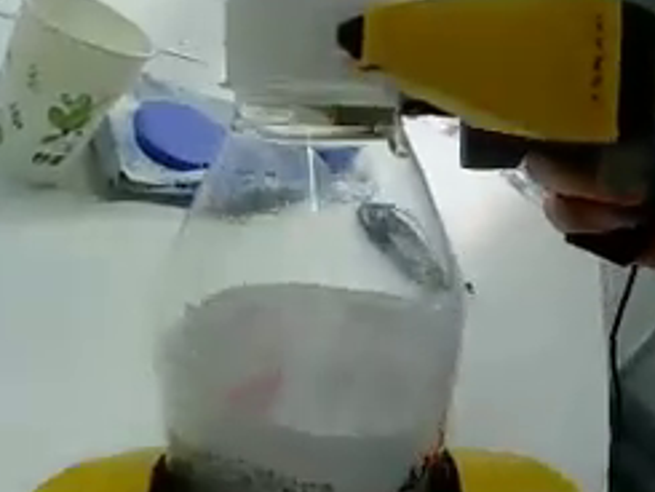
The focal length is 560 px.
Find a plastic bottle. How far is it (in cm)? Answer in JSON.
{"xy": [308, 343], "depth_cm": 8.0}
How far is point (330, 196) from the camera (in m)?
0.082
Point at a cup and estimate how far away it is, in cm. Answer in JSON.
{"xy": [78, 52], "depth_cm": 21.3}
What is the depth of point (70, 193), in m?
0.264
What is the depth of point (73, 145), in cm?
25.1
